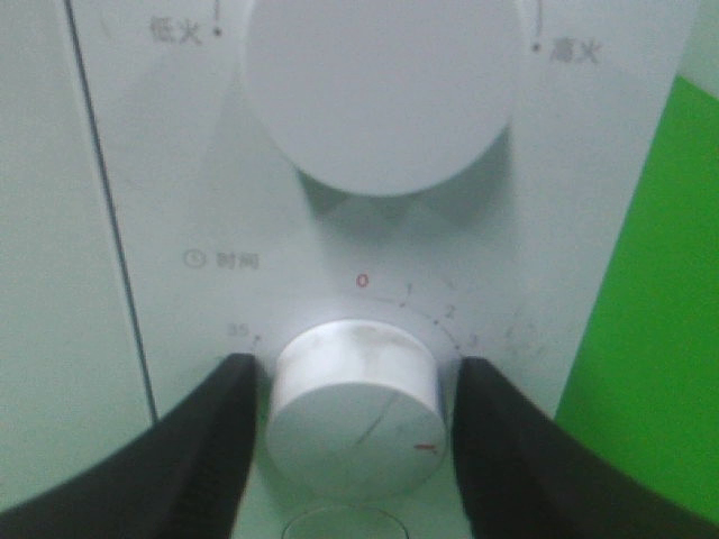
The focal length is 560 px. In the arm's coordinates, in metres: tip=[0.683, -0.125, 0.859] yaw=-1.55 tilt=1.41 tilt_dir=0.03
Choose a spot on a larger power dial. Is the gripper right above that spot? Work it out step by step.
Larger power dial: at (382, 91)
Where the gripper would land: (361, 395)
Gap right in the image ≈ 0.002 m
Gap up in the image ≈ -0.015 m (measured parallel to the ground, though from here the point appears above the landing spot)
Image right, in the arm's axes = (cos(yaw), sin(yaw)) = (cos(-1.55), sin(-1.55)) = (0.021, -1.000)
Image up, in the arm's axes = (-sin(yaw), cos(yaw)) = (1.000, 0.021)
Move = gap right × image right + gap up × image up = 0.002 × (0.021, -1.000) + (-0.015) × (1.000, 0.021) = (-0.015, -0.002) m
Target = tip + move = (0.683, -0.125) + (-0.015, -0.002) = (0.668, -0.127) m
Length of the move = √((-0.015)² + (-0.002)²) = 0.015 m
Lined up (within 0.02 m)? 0.015 < 0.02, so yes
